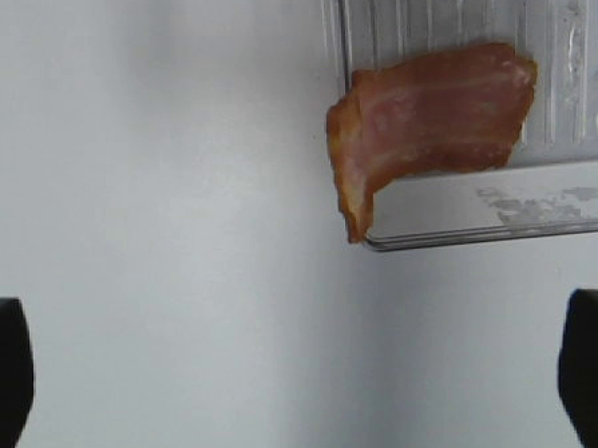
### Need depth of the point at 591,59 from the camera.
Roughly 24.7 centimeters.

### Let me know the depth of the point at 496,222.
Its depth is about 22.4 centimeters.

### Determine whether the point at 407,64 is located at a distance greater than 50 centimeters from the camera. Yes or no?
No

